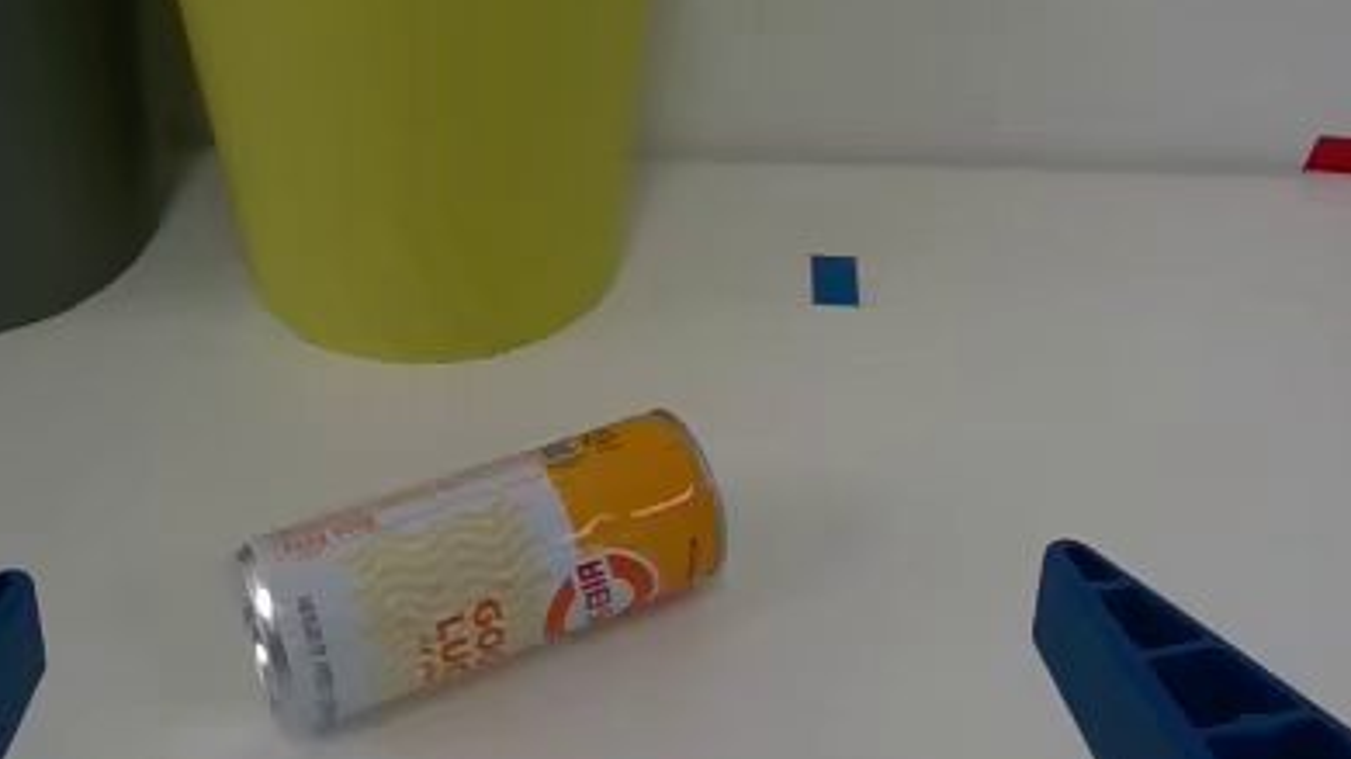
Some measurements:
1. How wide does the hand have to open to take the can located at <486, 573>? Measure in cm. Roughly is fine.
roughly 5 centimetres
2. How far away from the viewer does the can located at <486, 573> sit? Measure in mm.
roughly 366 millimetres
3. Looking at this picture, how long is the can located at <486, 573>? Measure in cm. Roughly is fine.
roughly 13 centimetres
